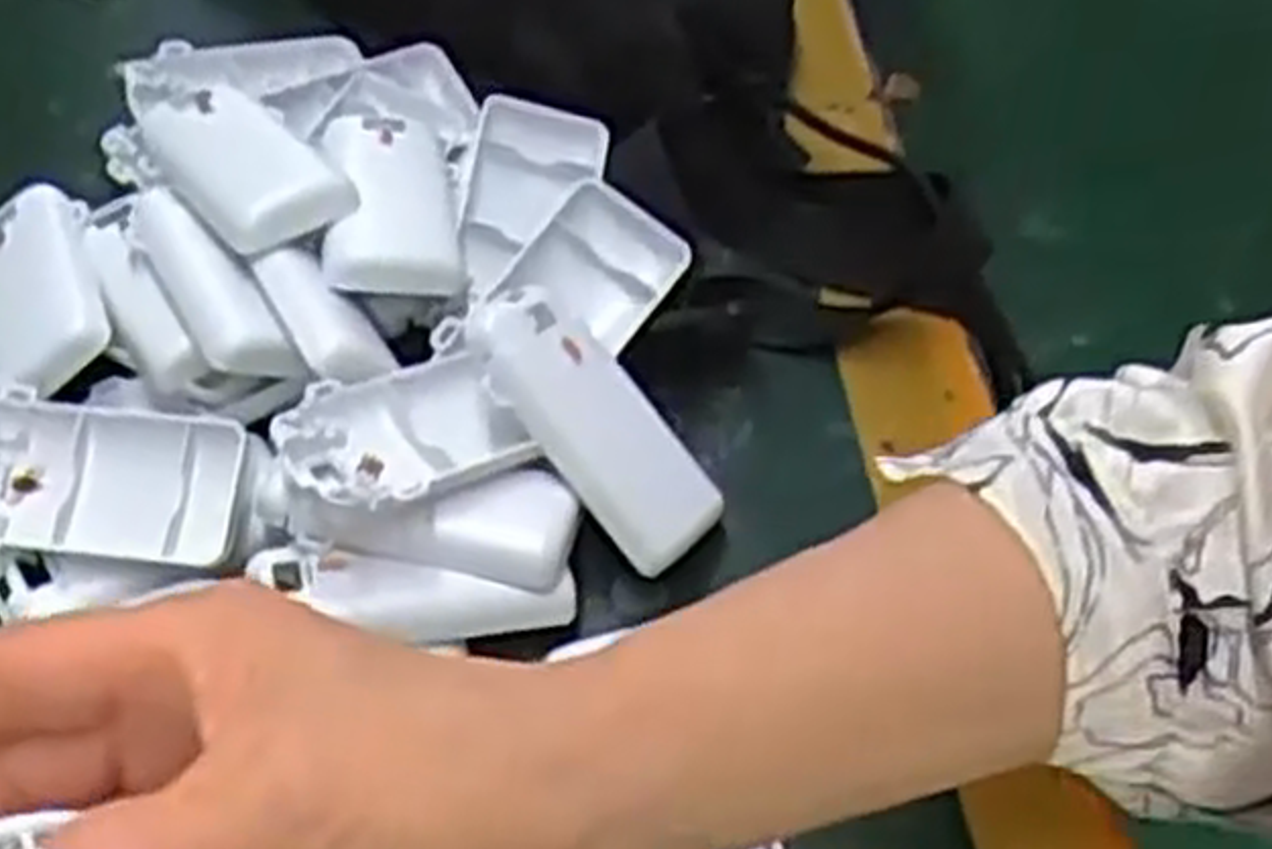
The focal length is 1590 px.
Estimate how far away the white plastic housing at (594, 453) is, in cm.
47.5
